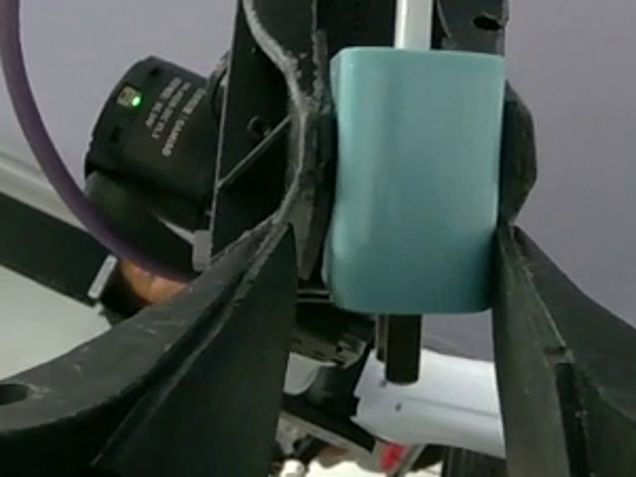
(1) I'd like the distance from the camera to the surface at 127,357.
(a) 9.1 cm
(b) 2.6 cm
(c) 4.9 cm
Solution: a
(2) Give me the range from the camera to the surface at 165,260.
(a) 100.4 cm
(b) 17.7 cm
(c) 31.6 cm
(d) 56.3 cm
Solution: c
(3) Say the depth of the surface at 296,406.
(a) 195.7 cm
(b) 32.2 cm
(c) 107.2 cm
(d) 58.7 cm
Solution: d
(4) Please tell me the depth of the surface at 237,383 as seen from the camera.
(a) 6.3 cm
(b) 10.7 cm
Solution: b
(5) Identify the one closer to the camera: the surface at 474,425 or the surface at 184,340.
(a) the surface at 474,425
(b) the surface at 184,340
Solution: b
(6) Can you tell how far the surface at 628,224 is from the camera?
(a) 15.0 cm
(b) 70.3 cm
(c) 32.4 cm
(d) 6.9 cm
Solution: b
